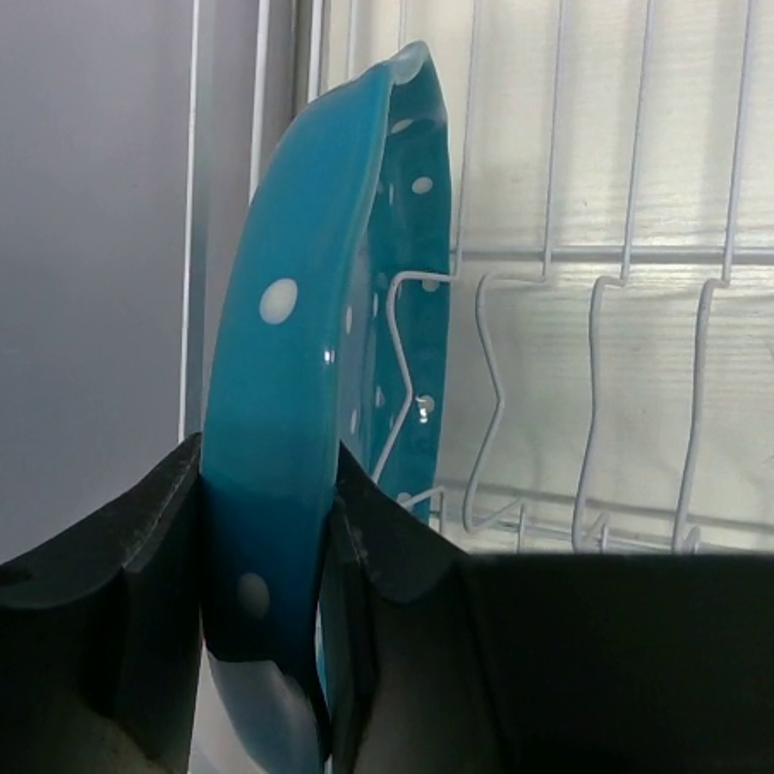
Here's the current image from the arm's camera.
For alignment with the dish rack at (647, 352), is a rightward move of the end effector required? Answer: yes
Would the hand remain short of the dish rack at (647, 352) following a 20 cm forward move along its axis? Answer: no
